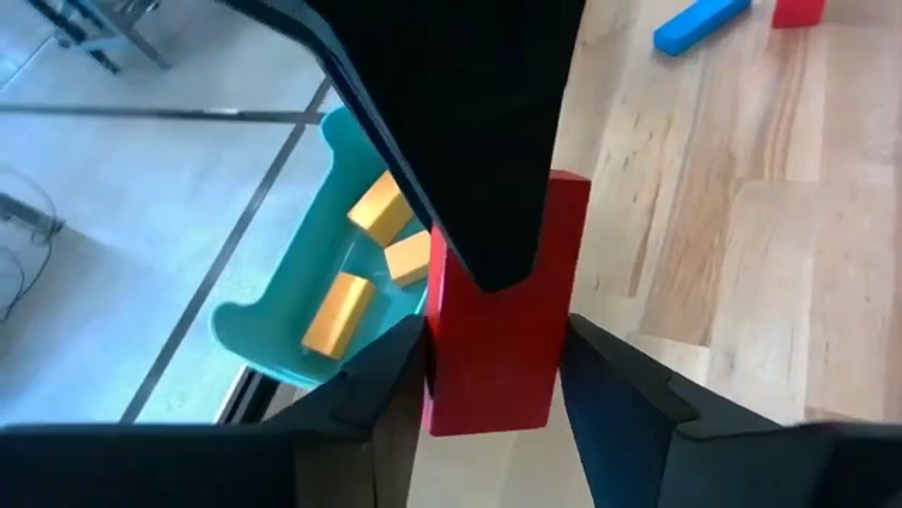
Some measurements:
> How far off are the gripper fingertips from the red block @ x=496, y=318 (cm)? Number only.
1.9
